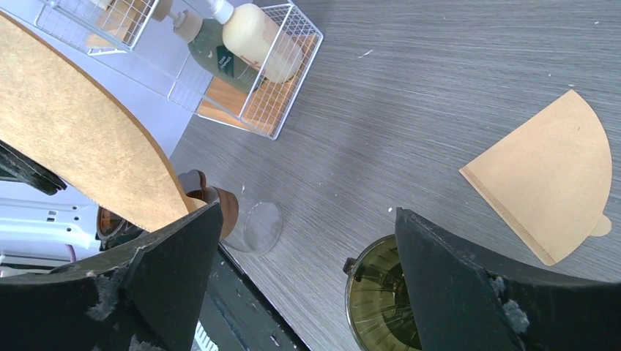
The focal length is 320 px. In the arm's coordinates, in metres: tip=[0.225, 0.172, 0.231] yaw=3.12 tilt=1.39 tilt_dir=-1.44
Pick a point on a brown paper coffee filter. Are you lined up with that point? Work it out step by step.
Brown paper coffee filter: pixel (540, 175)
Where the gripper would land if lowered vertically: (448, 272)
Error right in the image ≈ 0.094 m
Error up in the image ≈ 0.074 m
Image right, in the arm's axes = (cos(yaw), sin(yaw)) = (cos(3.12), sin(3.12)) = (-1.000, 0.022)
Image up, in the arm's axes = (-sin(yaw), cos(yaw)) = (-0.022, -1.000)
Move = error right · image right + error up · image up = 0.094 · (-1.000, 0.022) + 0.074 · (-0.022, -1.000) = (-0.096, -0.072) m
New position = tip + move = (0.225, 0.172) + (-0.096, -0.072) = (0.129, 0.100) m
Distance to move = √((-0.096)² + (-0.072)²) = 0.120 m
Lined up (within 0.02 m)? 0.120 ≥ 0.02, so no
